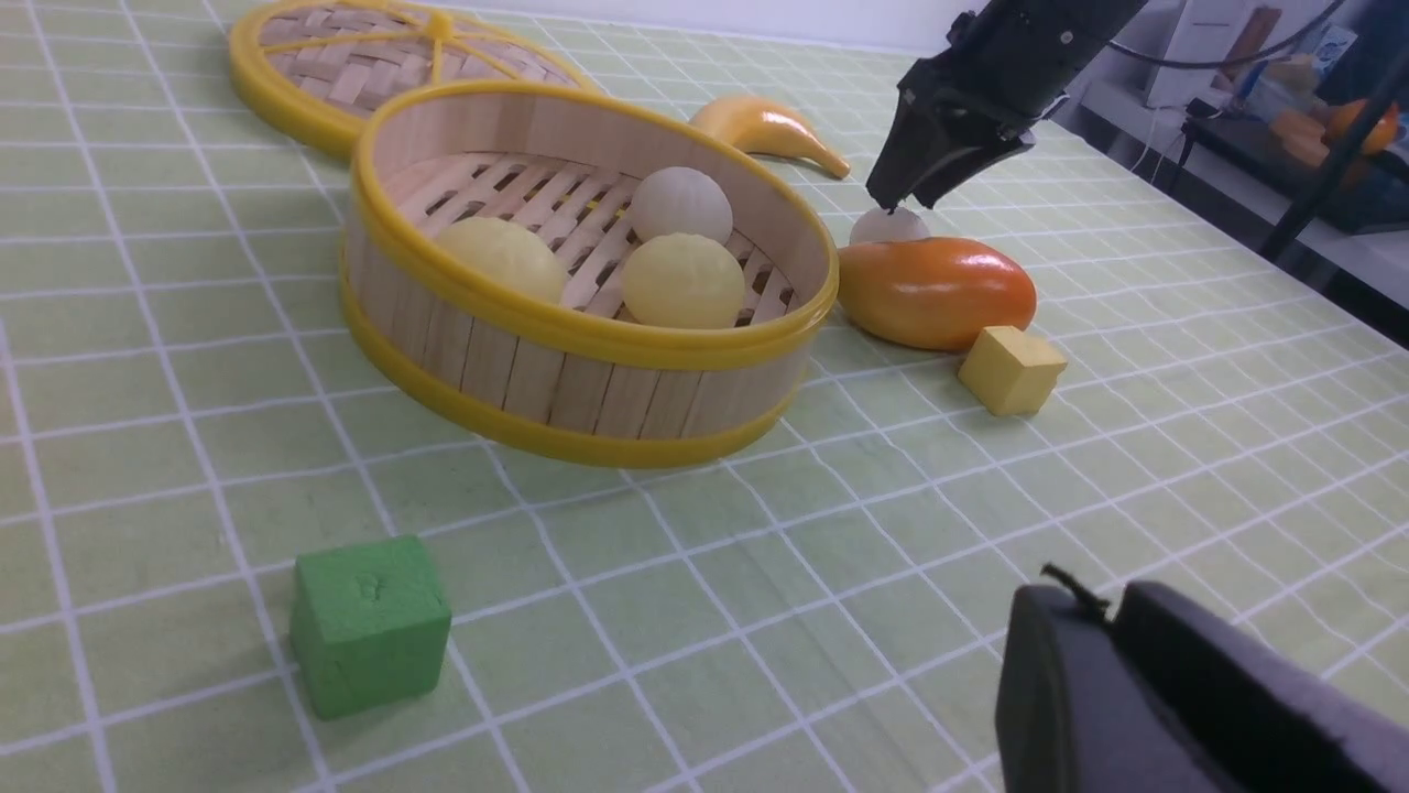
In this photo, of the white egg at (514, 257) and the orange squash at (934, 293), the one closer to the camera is the white egg.
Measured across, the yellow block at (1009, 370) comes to 48 millimeters.
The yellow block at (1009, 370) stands 33 millimeters high.
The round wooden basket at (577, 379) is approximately 195 millimeters in width.
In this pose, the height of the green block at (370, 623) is 34 millimeters.
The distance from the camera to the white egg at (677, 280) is 429 millimeters.
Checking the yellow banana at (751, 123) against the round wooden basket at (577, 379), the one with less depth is the round wooden basket.
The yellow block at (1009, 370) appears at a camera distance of 521 millimeters.
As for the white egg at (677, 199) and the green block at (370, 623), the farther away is the white egg.
